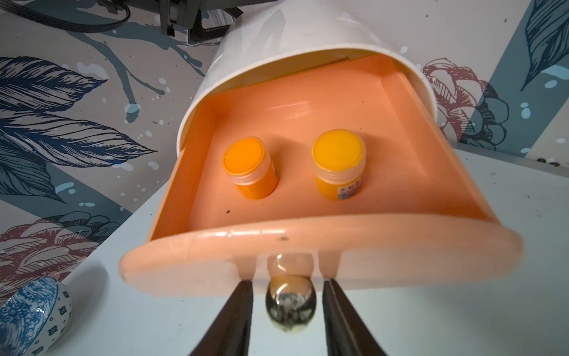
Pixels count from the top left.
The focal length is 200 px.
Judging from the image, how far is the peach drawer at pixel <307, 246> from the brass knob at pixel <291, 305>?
32 mm.

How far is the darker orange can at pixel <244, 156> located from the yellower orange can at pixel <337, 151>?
60 mm.

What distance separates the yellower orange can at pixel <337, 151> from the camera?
120 mm.

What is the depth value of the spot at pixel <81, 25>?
338 mm.

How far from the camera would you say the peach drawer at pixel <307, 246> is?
65 mm.

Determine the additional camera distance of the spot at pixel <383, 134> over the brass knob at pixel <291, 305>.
73 mm.

